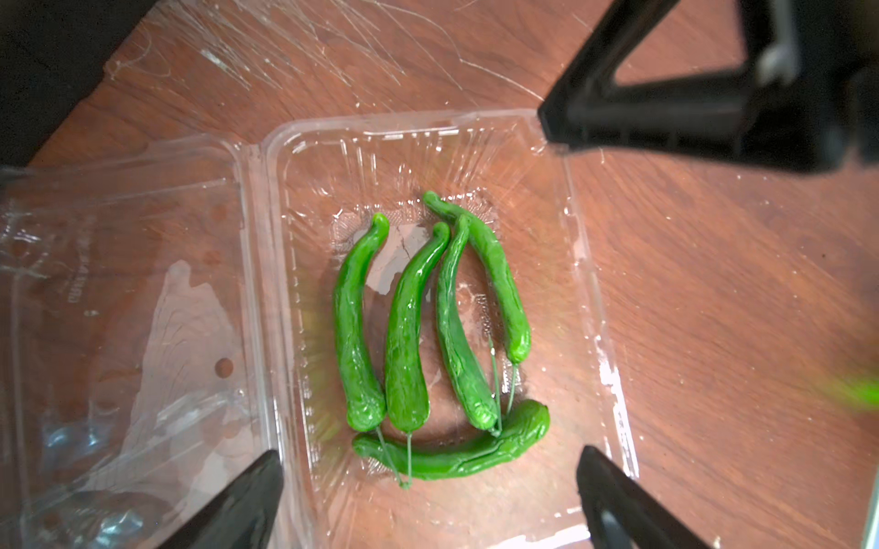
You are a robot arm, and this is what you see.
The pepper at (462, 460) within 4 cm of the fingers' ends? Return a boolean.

False

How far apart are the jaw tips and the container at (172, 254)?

0.163 m.

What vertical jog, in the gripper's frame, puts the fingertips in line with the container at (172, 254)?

Up 0.028 m.

